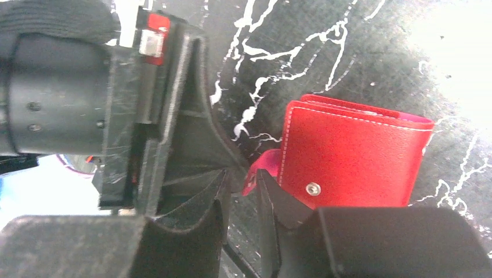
Q1. Verify: TCP axis passes within 4.3 cm of the small red stitched folding wallet.
A1. no

Q2. What's the range from the camera to the small red stitched folding wallet?
A2. From where the picture was taken, the small red stitched folding wallet is about 14.3 cm away.

